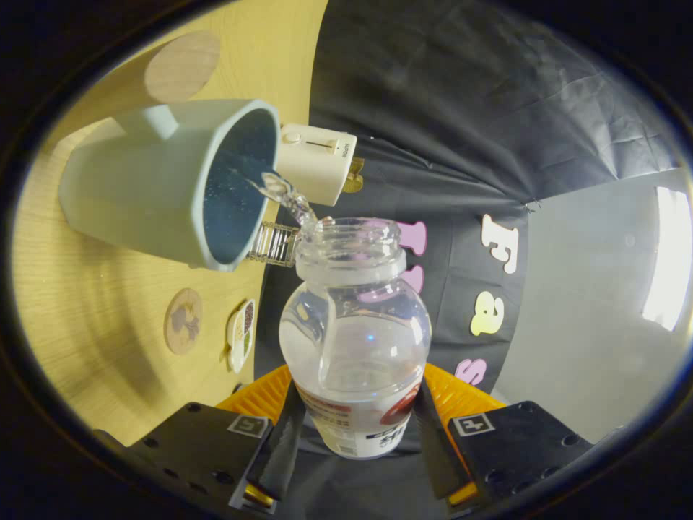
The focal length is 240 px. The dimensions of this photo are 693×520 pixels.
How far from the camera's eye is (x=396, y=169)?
0.980m

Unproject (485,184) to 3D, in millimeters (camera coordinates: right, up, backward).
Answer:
(764, 496, -1097)

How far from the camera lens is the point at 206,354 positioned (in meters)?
0.260

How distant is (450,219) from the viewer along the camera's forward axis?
3.366 ft

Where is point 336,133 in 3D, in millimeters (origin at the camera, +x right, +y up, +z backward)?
(-24, 276, -390)

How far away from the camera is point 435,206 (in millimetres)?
1012

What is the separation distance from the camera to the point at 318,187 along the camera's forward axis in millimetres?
452

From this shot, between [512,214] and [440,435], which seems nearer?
[440,435]

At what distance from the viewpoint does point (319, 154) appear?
380 mm

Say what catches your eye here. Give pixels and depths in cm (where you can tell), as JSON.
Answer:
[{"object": "counter", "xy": [91, 317]}, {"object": "bottle", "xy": [354, 339], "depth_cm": 8.1}, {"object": "white toaster", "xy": [317, 162], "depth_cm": 38.4}, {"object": "cup", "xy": [171, 181]}, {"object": "coaster", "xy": [183, 321], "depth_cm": 19.2}]

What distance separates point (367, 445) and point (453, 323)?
1.010 meters

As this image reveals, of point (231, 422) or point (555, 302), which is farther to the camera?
point (555, 302)

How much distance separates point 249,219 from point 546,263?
1.641 meters

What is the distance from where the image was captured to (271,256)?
0.381 m

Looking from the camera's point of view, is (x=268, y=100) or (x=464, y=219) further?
(x=464, y=219)

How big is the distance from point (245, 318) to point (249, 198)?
37.7 cm

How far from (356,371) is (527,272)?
1617 millimetres

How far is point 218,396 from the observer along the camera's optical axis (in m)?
0.288
